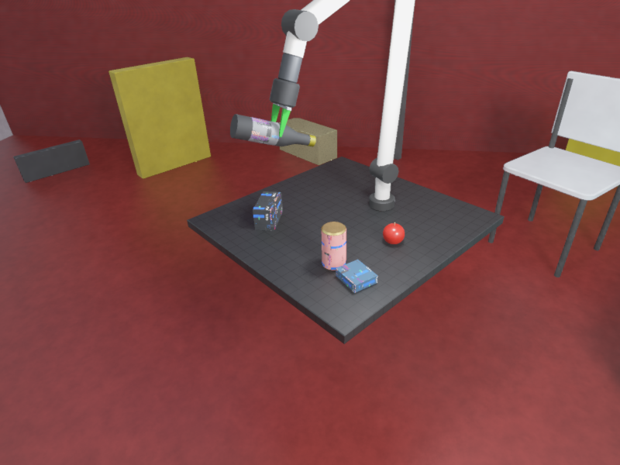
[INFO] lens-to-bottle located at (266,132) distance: 3.6 feet.
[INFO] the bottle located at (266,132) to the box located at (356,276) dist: 1.4 feet.
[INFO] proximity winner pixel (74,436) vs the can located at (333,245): The can located at (333,245).
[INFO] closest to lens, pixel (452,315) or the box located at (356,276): The box located at (356,276).
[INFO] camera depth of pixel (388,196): 4.7 feet.
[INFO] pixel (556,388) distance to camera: 5.1 feet.
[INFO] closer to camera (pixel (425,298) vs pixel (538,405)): Pixel (538,405).
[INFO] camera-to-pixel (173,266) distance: 7.5 feet.
